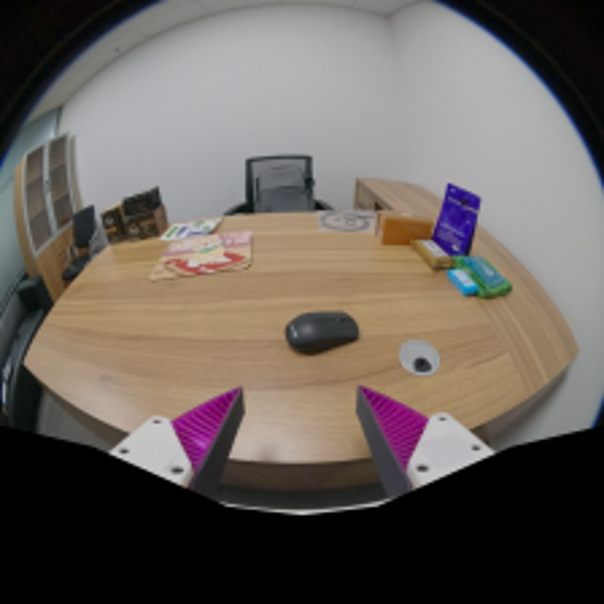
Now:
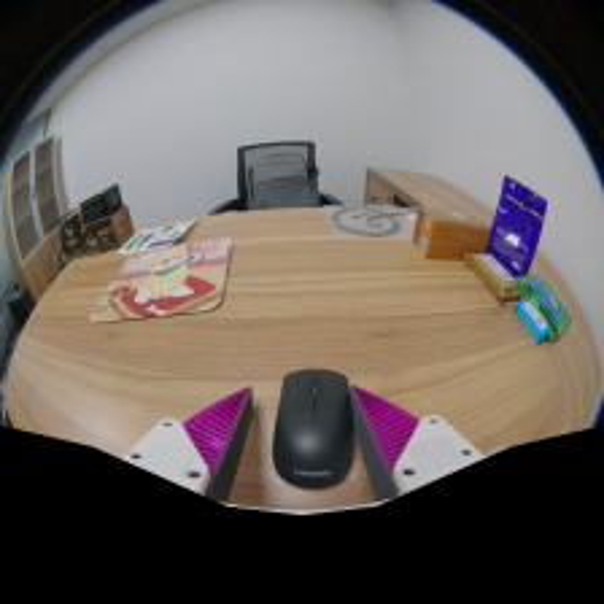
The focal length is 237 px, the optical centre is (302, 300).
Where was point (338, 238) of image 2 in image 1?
[323, 232]
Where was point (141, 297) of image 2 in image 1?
[193, 264]
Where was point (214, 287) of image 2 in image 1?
[244, 257]
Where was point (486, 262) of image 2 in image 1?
[425, 245]
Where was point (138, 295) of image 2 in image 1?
[190, 262]
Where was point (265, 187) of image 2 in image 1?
[270, 194]
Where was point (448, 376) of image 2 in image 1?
[381, 300]
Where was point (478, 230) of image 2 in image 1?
[423, 224]
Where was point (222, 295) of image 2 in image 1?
[250, 261]
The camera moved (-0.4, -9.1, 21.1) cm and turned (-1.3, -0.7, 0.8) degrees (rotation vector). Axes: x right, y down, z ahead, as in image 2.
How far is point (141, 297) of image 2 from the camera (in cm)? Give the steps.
In image 1: (193, 264)
Lens distortion: too large to triangulate
Estimated depth ≈ 31.0 cm
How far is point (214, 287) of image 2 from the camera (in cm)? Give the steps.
In image 1: (244, 257)
Lens distortion: small
Without the rotation = (244, 257) rotated by (1.3, 0.7, -0.8) degrees = (246, 252)
Parallax in y = 252 − 287 = -35 px
Pixels from centre = 252 − 300 = -48 px
Depth = (focal length × move down − pixels from centre × move ahead) / parallax = (237 × (-9.1) − (-48) × 21.1) / (-35) = (-2156.7 − (-1012.8)) / (-35) = -1143.9 / (-35) = 32.7 cm
